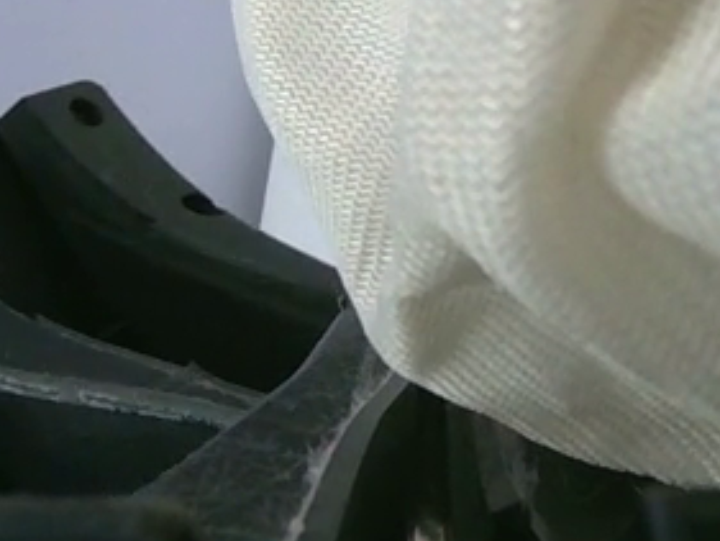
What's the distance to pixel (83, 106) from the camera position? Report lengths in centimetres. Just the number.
23.7
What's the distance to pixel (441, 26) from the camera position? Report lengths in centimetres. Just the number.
6.8
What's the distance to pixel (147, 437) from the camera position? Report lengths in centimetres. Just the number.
16.9
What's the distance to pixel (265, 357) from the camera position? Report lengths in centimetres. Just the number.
20.7
